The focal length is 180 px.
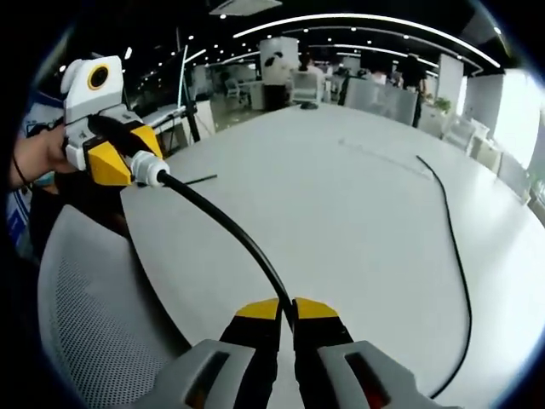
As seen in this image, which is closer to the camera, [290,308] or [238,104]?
[290,308]

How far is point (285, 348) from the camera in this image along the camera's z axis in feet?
0.496

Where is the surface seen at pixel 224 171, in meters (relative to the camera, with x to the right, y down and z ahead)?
(-0.134, -0.095, 0.411)

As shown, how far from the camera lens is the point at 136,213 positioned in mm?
322

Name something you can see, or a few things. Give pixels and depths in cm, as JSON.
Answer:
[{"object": "gland", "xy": [148, 167], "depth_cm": 8.9}]

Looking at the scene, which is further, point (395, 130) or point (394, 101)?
point (394, 101)

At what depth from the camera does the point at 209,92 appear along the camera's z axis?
4.125 meters

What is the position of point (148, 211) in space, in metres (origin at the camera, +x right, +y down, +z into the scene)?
(-0.294, 0.001, 0.324)

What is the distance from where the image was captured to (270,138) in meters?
0.544

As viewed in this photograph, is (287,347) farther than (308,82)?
No

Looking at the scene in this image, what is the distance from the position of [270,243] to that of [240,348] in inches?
8.05

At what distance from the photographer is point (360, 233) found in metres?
0.257

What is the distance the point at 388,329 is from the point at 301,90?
9.853 ft

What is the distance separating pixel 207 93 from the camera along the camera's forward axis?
408.7cm

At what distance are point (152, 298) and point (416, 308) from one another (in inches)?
14.58

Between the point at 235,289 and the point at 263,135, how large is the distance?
1.662ft

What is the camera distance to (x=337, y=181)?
35.8 cm

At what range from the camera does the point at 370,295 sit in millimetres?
186
